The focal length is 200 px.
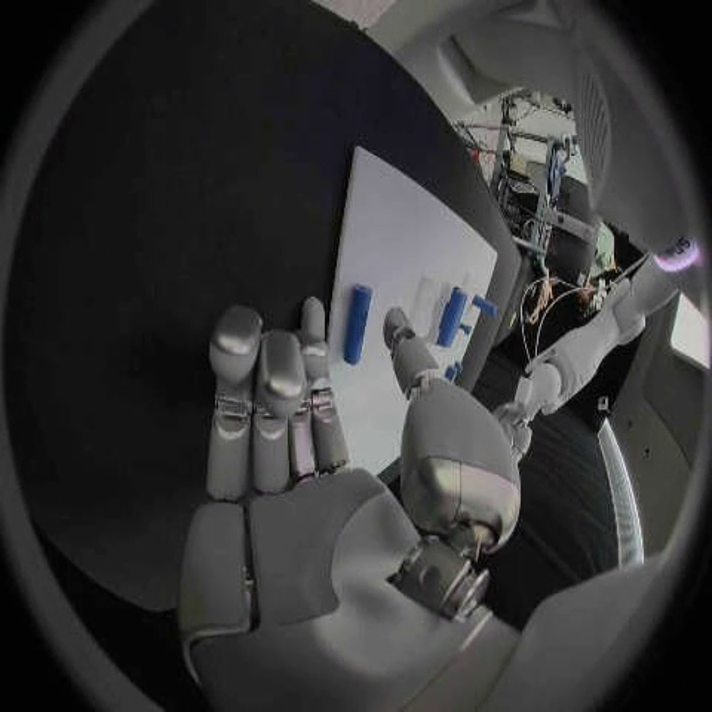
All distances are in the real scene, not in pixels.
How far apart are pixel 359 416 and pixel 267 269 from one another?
0.550ft

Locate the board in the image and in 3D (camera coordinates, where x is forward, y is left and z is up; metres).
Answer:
[393,238], at (0.156, -0.036, 0.080)

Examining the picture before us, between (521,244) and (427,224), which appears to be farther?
(521,244)

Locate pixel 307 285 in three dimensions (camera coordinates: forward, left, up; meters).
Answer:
(0.131, 0.030, 0.038)

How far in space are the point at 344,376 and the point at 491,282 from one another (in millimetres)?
417

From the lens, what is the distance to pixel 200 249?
0.268 ft

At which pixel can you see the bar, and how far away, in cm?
(356, 324), 15.2 cm

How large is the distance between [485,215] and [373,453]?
36.3 cm

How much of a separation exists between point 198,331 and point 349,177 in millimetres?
124

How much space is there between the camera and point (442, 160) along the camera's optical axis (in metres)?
0.152

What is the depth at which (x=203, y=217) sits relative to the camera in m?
0.076

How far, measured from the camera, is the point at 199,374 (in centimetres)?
10.6

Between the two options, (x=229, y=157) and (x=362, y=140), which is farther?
(x=362, y=140)

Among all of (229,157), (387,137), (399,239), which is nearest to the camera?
(229,157)

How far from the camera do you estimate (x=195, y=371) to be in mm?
104

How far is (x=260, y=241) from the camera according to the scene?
10.0 cm

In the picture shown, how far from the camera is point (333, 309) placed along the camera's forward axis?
149mm

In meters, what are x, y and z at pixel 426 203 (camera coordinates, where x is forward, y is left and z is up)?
(0.162, -0.072, 0.116)

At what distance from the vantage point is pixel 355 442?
25.0 centimetres
